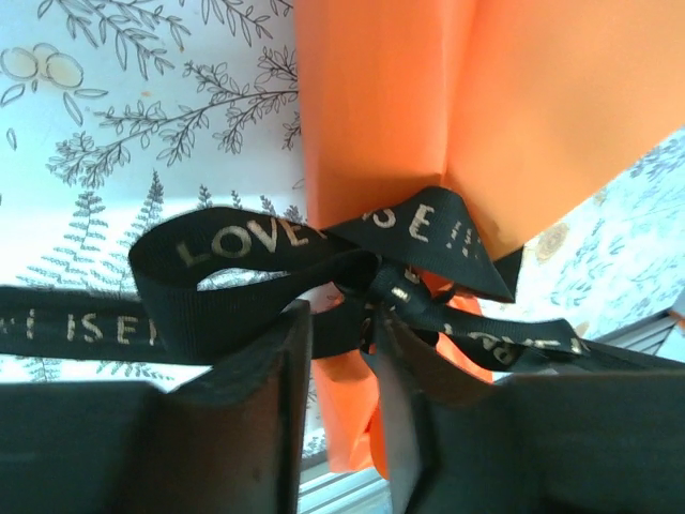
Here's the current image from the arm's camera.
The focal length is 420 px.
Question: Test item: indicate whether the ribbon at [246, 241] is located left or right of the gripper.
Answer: Left

